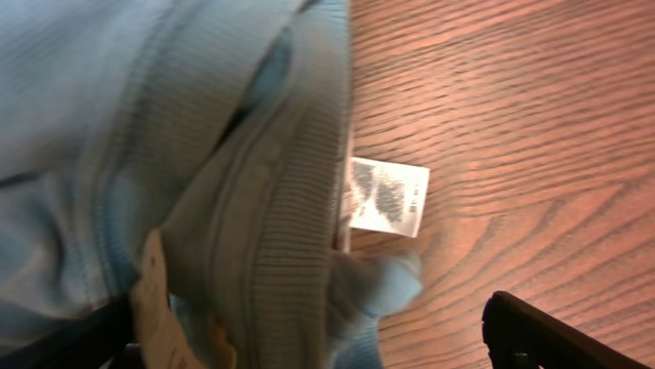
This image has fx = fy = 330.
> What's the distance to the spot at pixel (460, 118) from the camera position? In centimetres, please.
16.0 centimetres or so.
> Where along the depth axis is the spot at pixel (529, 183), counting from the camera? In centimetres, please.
It's roughly 16.3 centimetres from the lens.
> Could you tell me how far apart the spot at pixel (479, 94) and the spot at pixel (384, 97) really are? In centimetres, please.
About 4.5 centimetres, straight-line.
